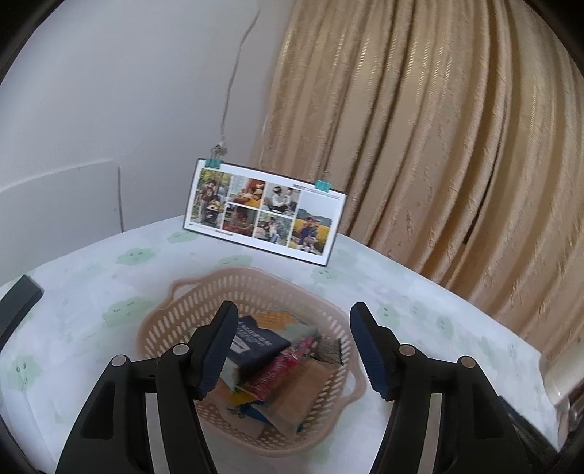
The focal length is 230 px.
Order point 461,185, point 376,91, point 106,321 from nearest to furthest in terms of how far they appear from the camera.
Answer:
point 106,321 → point 461,185 → point 376,91

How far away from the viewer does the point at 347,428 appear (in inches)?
6.47

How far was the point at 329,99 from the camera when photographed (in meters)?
0.757

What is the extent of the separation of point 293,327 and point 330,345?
39mm

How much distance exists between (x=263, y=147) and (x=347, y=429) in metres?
1.161

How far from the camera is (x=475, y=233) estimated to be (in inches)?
25.76

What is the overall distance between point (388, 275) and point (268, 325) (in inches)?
12.64

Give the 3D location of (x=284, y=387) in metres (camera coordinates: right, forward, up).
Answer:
(-0.006, 0.141, -0.103)

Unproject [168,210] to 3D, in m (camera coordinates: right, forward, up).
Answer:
(-0.537, 0.856, 0.158)

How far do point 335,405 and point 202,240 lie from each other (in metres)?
0.357

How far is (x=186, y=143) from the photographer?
0.777 m

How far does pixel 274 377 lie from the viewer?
0.137 metres

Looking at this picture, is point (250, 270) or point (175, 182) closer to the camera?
point (250, 270)

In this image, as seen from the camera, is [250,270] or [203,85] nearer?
[250,270]

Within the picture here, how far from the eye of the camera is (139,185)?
69.2 cm

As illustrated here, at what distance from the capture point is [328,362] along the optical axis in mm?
173

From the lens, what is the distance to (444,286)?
77.3 cm
